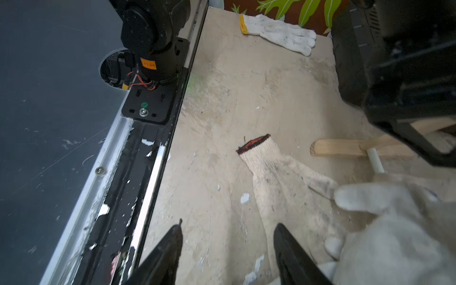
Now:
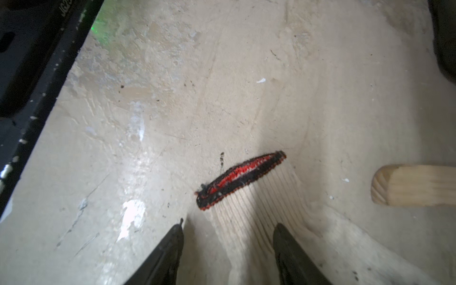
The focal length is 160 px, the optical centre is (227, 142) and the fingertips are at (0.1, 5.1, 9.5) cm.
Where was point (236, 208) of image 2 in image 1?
[252, 154]
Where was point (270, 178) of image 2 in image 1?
[264, 143]
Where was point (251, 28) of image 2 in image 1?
[251, 86]
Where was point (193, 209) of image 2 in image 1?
[235, 156]
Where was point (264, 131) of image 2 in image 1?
[261, 127]
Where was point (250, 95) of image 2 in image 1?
[253, 114]
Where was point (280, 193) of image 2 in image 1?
[269, 149]
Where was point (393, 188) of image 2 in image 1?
[316, 147]
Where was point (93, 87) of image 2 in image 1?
[191, 112]
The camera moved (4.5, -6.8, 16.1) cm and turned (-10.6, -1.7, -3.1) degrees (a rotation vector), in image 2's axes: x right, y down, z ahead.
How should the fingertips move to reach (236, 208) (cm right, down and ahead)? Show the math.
In image 1: (252, 154)
Lens distortion: small
Without the rotation = (252, 154) rotated by (10.6, 1.7, 3.1) degrees = (257, 126)
Parallax in y = 126 - 208 = -82 px
Pixels from centre = 126 - 142 = -16 px
Depth = (focal length * move down - pixels from centre * move ahead) / parallax = (160 * (-6.8) - (-16) * 16.1) / (-82) = (-1088 - (-257.6)) / (-82) = -830.4 / (-82) = 10.1 cm
Right of the camera ~ 0.6 cm
Down from the camera ~ 3.9 cm
From the fingertips = (right, down, depth) - fingertips = (0.6, 3.9, 10.1) - (0.1, 5.1, 9.5) = (0.5, -1.2, 0.6) cm
Would closing now pinch that exact spot? maybe
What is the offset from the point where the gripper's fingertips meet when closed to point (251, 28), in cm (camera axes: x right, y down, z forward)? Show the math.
In image 1: (251, 86)
Lens distortion: small, but non-square pixels can throw off triangulation
Depth by eye ~ 15.0 cm
Right of the camera ~ 2.3 cm
Down from the camera ~ -9.9 cm
From the fingertips = (right, down, depth) - fingertips = (2.3, -9.9, 15.0) - (0.1, 5.1, 9.5) = (2.2, -15.0, 5.5) cm
Would closing now pinch that exact spot? no
